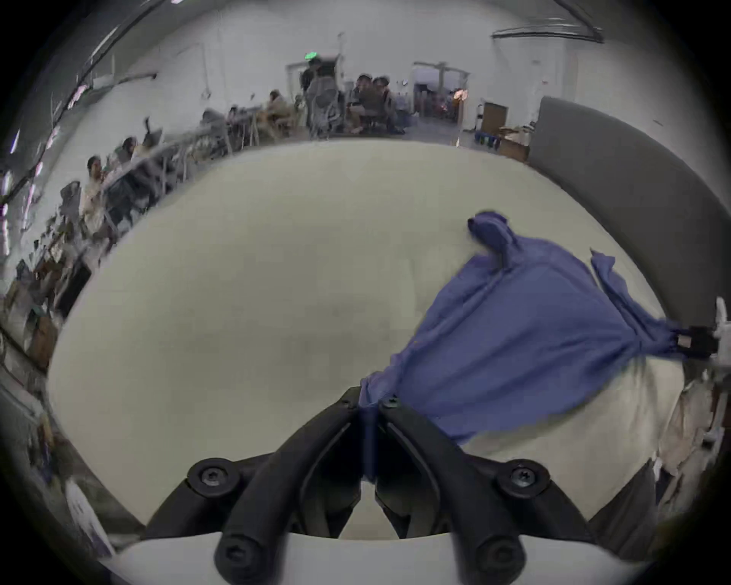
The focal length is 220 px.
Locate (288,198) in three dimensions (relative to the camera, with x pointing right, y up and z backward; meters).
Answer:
(-0.188, 0.232, -0.475)

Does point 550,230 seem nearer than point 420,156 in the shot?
Yes

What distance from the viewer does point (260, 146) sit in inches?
128.91

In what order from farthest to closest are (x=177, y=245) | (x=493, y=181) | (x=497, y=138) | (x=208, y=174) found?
(x=497, y=138) → (x=208, y=174) → (x=493, y=181) → (x=177, y=245)

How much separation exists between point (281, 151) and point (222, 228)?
0.675 meters

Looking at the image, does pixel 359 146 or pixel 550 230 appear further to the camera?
pixel 359 146

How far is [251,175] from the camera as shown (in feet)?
2.076

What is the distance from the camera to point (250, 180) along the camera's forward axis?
0.591 m

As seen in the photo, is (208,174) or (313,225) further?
(208,174)

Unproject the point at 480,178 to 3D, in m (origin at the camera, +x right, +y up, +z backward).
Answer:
(0.387, 0.389, -0.602)

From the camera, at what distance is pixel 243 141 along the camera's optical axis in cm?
338.3

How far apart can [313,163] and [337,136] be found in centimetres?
333.4

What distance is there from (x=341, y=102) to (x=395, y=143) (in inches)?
112.78

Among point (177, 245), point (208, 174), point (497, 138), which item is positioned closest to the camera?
point (177, 245)

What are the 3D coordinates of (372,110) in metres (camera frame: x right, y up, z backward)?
(0.108, 3.250, -2.956)

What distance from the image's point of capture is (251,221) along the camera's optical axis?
1.357ft

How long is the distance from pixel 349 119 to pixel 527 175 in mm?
3614

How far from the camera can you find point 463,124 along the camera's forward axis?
5.083m

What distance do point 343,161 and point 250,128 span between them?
442.6 centimetres

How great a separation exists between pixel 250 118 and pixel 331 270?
4.877 meters

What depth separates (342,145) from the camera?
2.749 ft

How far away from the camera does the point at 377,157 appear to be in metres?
0.692

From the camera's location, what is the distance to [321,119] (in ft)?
8.591
